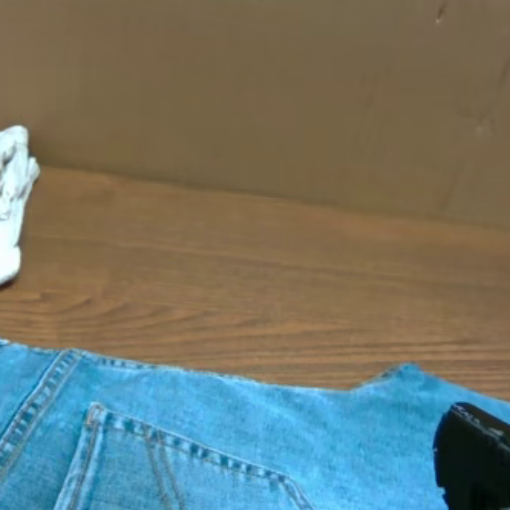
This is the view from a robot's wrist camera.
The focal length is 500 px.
- Relative to the pocket @ (144, 474), is the camera's pointing error a leftward one?
= no
- Suppose the pocket @ (144, 474) gets bumped rightward in the photo. Does that move it toward the centre?
= yes
- A hand reaching in from which edge of the photo is more likely to knock the jeans @ (109, 437), left or right?
= left
